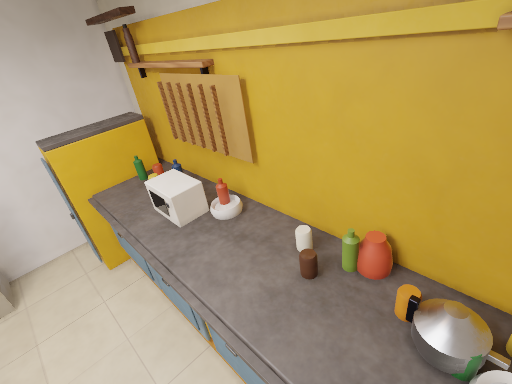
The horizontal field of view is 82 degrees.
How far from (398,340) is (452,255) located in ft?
1.536

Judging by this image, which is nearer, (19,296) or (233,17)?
(233,17)

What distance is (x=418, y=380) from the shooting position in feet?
3.676

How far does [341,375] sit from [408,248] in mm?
720

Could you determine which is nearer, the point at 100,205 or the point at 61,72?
the point at 100,205

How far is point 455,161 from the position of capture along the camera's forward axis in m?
1.170

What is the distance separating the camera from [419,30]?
103.5 cm

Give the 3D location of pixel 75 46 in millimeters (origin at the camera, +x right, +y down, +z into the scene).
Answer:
(-1948, -1570, 3153)

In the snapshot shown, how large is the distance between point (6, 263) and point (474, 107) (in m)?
4.370

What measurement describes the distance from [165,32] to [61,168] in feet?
5.067

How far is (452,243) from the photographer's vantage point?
4.377 feet

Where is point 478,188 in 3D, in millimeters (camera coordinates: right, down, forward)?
(879, -14, 1154)

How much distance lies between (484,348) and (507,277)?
0.362 m

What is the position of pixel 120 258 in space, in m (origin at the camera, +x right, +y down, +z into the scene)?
(-1.543, 0.757, 3.328)

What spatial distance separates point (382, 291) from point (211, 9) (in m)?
1.876

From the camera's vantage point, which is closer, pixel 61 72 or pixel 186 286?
pixel 186 286

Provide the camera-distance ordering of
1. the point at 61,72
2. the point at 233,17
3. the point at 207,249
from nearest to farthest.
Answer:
1. the point at 233,17
2. the point at 207,249
3. the point at 61,72

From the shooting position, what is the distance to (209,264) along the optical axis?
1832 millimetres

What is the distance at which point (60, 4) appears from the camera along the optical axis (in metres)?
2.970

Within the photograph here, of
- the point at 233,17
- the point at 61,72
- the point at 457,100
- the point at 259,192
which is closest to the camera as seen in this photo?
the point at 457,100

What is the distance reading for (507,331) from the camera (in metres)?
1.227

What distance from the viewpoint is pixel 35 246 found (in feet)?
11.261

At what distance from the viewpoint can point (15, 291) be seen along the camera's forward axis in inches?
126.95
